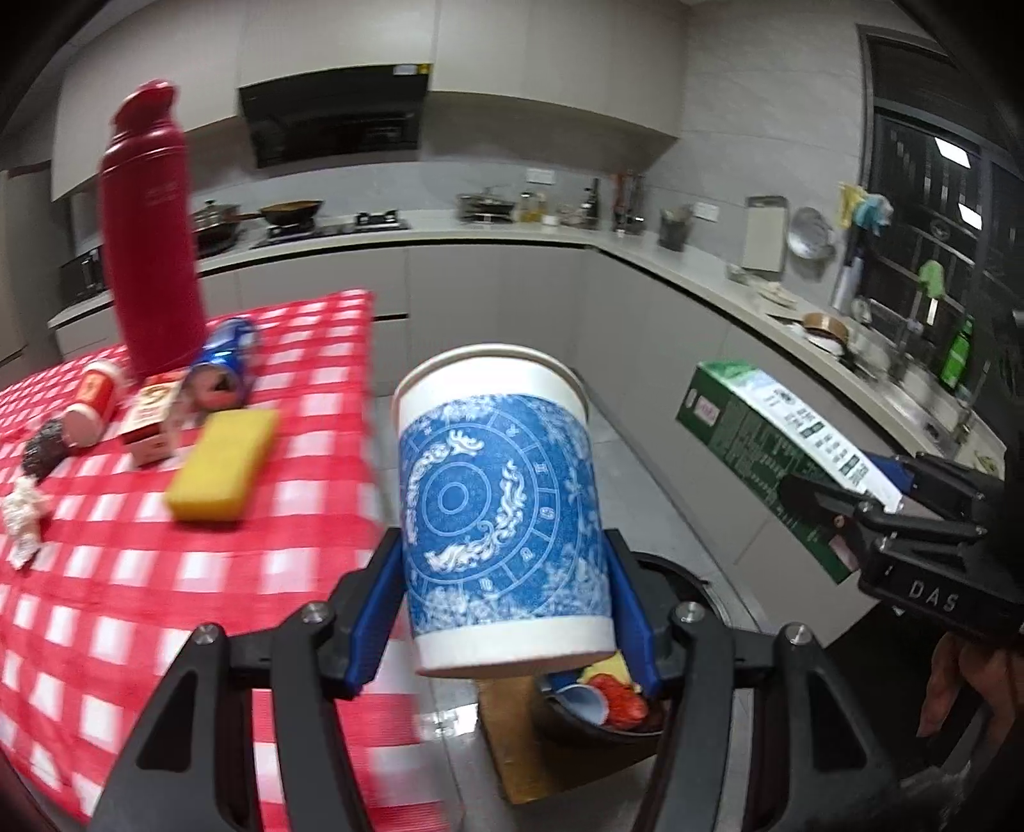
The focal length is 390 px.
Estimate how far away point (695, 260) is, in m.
1.593
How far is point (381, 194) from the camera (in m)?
1.730
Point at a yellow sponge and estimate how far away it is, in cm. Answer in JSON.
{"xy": [211, 486], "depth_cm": 19.8}
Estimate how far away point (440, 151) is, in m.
1.653
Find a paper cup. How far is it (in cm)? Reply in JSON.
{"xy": [503, 538], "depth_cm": 8.5}
